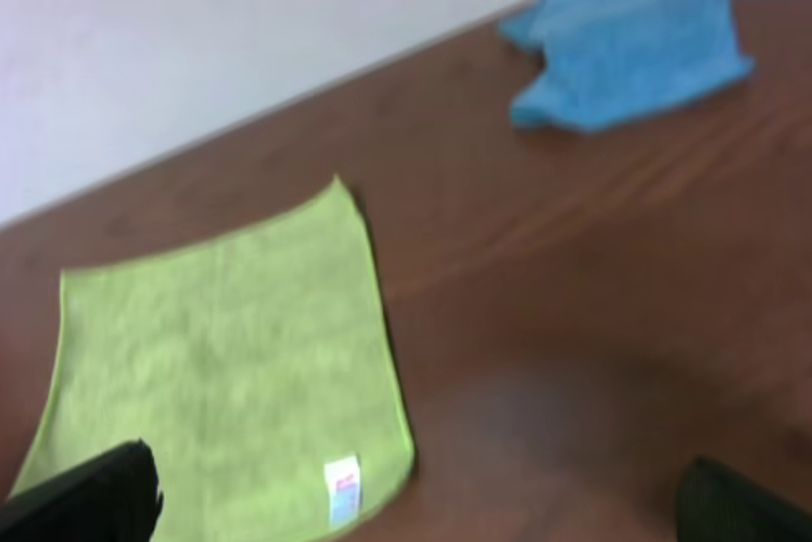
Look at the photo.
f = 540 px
1. Is the lime-green cloth located at (x=226, y=363) less than 22 centimetres from where the fingers end? True or false?
false
2. Lateral offset, tool tip to the small white tag? Spell it out.
five centimetres to the left
3. What's the approach distance from the fingertips to the small white tag? Spell it out.
nineteen centimetres
